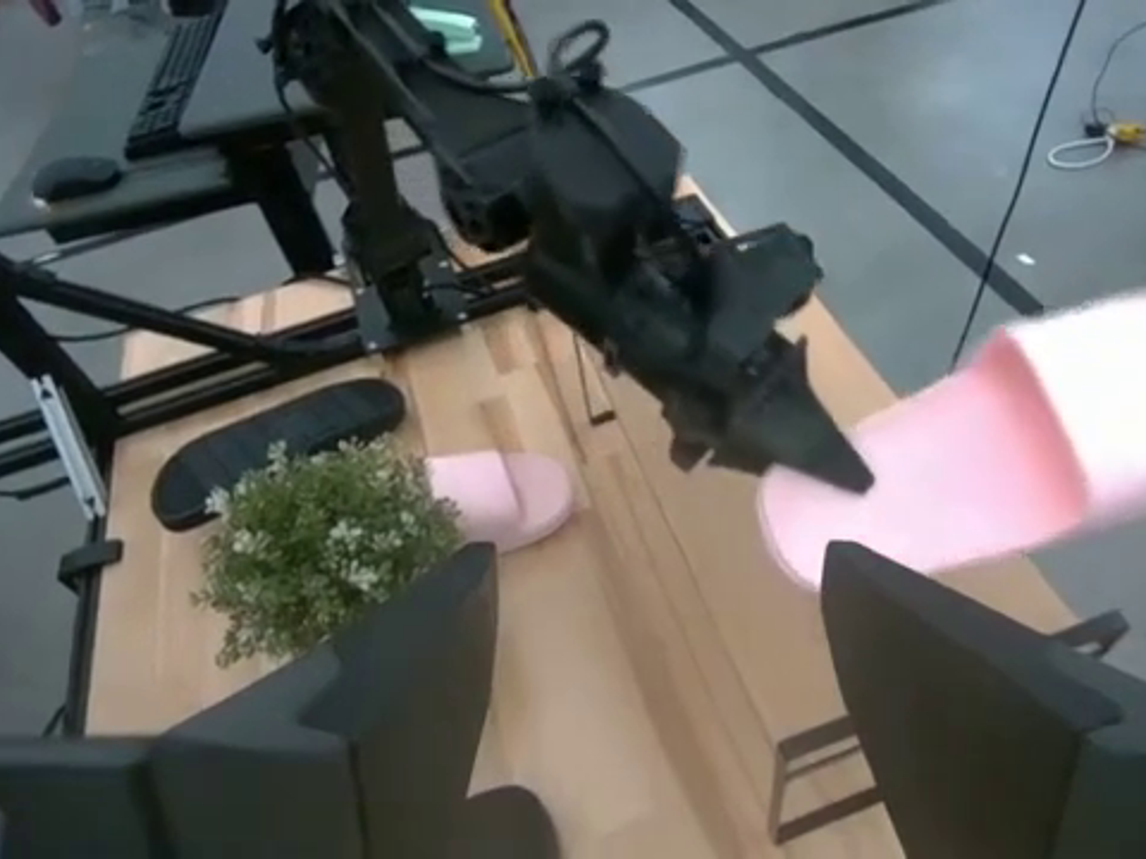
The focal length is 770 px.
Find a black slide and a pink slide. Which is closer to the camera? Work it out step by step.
Black slide: at (356, 409), depth ≈ 79.0 cm
Pink slide: at (1106, 413), depth ≈ 34.3 cm
Compare the depths: 34.3 < 79.0
Closer to the camera: pink slide
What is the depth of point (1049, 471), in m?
0.36
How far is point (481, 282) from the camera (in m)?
0.94
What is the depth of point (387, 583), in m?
0.51
